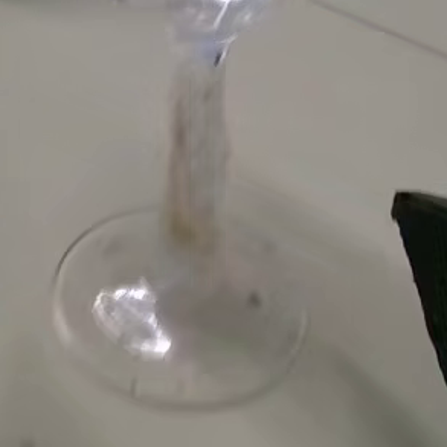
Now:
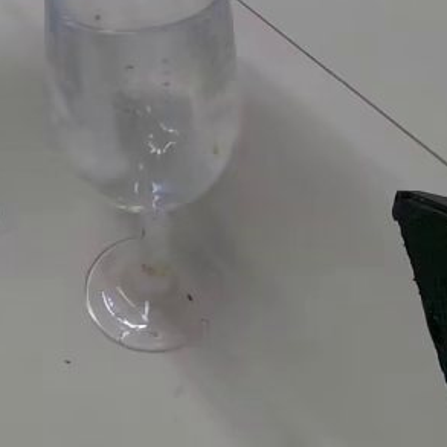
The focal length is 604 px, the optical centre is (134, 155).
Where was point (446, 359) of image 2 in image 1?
on the gripper
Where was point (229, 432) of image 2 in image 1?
out of view
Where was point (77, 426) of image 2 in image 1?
out of view
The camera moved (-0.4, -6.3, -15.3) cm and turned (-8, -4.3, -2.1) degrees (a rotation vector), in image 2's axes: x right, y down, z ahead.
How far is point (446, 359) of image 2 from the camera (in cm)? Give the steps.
Match in image 1: it moves with the camera, so can't triangulate
Estimated depth ≈ 8.7 cm
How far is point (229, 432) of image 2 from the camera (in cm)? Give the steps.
Match in image 1: out of view, so can't triangulate
Estimated depth ≈ 25.6 cm
